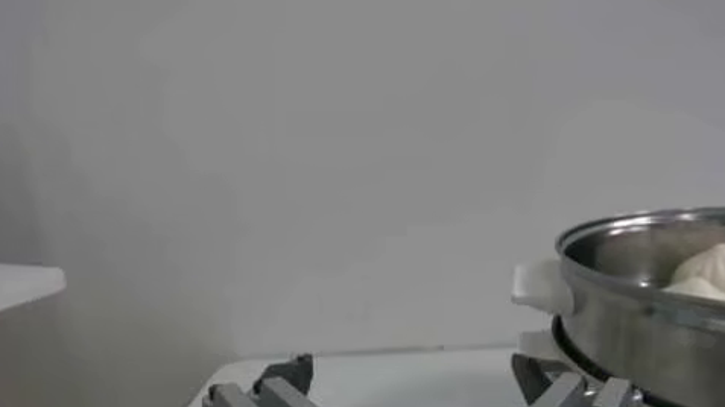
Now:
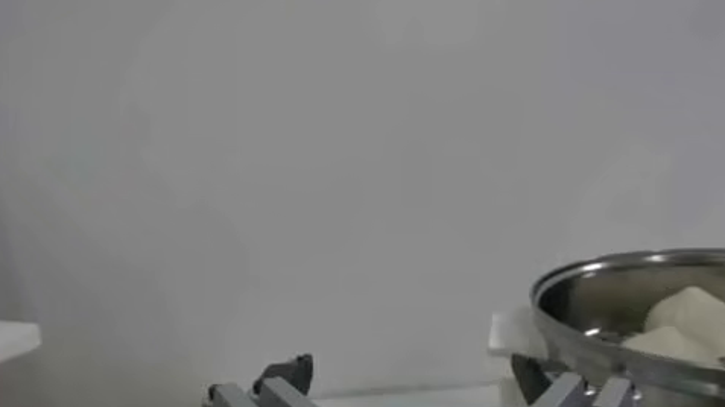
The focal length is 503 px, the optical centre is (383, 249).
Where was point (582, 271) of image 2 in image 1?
[610, 227]
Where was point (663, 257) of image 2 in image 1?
[694, 215]
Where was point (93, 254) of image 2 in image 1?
[114, 207]
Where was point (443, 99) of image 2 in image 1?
[468, 54]
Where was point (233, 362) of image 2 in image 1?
[251, 318]
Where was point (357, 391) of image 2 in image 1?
[374, 350]
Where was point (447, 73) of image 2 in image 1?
[473, 27]
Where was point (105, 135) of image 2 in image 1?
[126, 88]
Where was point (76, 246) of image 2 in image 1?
[98, 200]
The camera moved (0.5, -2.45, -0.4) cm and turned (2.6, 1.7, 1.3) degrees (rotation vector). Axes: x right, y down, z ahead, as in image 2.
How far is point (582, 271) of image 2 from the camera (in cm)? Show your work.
In image 1: (610, 227)
Lens distortion: small
With the camera's turn undone = (610, 227) rotated by (-2.6, -1.7, -1.3) degrees = (592, 245)
Shift in y = 245 − 271 = -26 px
Pixels from centre = 245 − 249 = -4 px
Depth = (focal length × move down − pixels from centre × move ahead) / shift = (503 × (-2.45) − (-4) × (-0.4)) / (-26) = (-1232.35 − 1.6) / (-26) = -1233.95 / (-26) = 47.5 cm
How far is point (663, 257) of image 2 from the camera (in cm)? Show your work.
In image 1: (694, 215)
Lens distortion: small
With the camera's turn undone = (694, 215) rotated by (-2.6, -1.7, -1.3) degrees = (672, 232)
Shift in y = 232 − 257 = -25 px
Pixels from centre = 232 − 249 = -17 px
Depth = (focal length × move down − pixels from centre × move ahead) / shift = (503 × (-2.45) − (-17) × (-0.4)) / (-25) = (-1232.35 − 6.8) / (-25) = -1239.15 / (-25) = 49.6 cm
